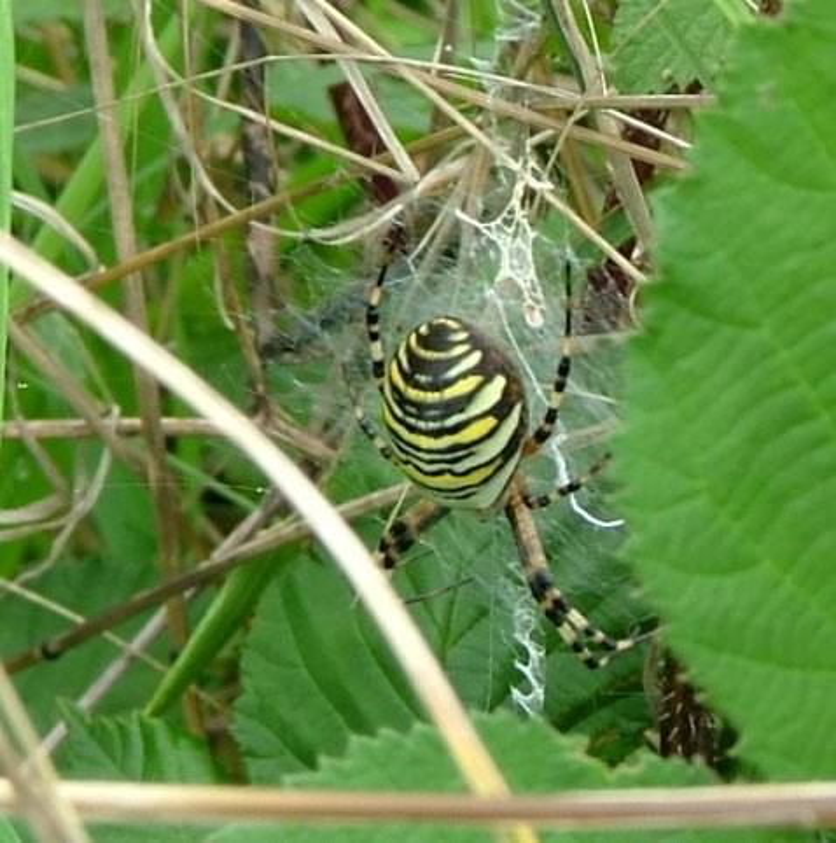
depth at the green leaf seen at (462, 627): 19 cm
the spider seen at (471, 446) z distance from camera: 20 cm
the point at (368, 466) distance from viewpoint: 21 cm
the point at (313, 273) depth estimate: 21 cm
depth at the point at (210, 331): 23 cm
